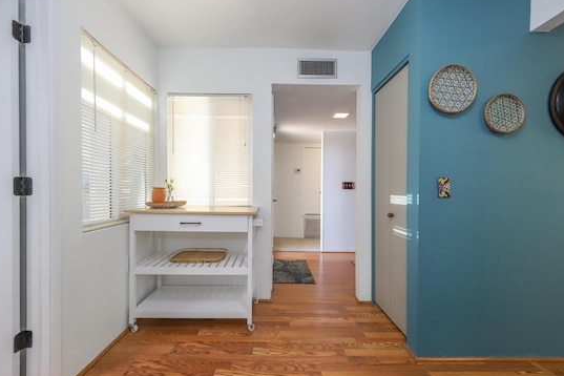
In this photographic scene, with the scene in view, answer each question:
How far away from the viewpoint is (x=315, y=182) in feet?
22.5

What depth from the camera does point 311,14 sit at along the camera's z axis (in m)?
2.26

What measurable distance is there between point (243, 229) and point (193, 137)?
4.00 feet

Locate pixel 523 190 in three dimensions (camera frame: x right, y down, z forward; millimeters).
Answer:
(1604, 20, 1936)

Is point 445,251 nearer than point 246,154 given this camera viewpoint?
Yes

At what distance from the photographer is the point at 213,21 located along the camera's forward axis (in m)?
2.33

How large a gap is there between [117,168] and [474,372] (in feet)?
9.23

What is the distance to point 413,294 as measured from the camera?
1.95 meters

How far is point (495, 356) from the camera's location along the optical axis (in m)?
1.92

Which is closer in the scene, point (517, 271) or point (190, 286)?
point (517, 271)

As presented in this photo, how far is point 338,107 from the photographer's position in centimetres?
372

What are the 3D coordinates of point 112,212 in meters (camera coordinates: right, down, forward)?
(-1.26, 0.19, 2.04)

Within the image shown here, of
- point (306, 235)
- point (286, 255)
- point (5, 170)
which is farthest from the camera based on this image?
point (306, 235)

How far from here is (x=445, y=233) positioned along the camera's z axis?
1909 millimetres

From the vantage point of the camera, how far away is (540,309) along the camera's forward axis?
1932 millimetres

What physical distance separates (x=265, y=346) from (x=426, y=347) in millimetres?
1109

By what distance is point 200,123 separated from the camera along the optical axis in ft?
9.28

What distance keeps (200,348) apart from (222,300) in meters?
0.45

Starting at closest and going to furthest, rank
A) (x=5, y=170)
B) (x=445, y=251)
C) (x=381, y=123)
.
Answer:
(x=5, y=170)
(x=445, y=251)
(x=381, y=123)

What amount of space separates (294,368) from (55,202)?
1.71 meters

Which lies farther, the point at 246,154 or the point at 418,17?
the point at 246,154

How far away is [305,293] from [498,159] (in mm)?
2158

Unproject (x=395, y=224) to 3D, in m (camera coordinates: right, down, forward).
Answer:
(0.93, 0.30, 2.35)
